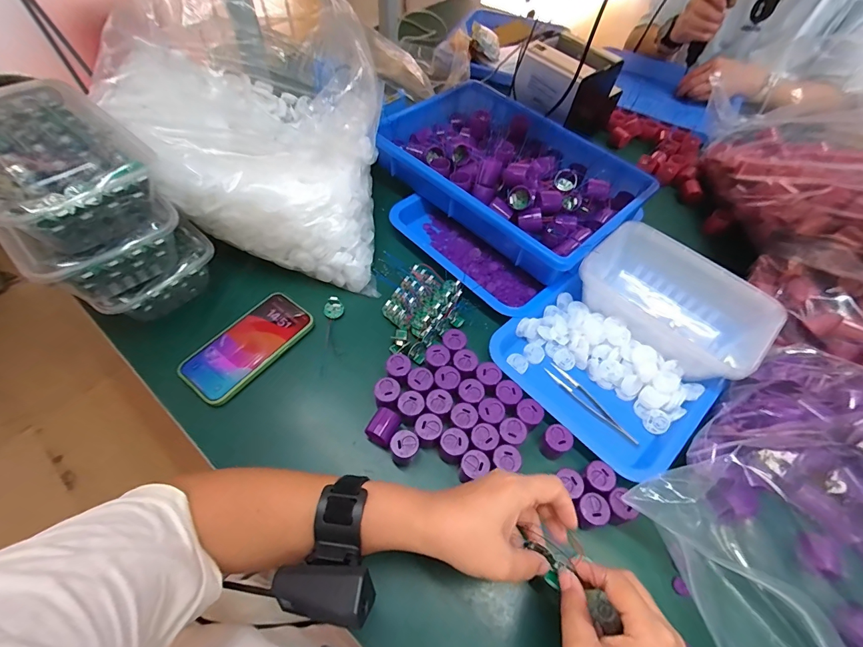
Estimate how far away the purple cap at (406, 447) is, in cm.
41.0
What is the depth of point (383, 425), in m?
0.398
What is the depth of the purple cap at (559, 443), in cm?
41.8
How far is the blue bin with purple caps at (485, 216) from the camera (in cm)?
59.8
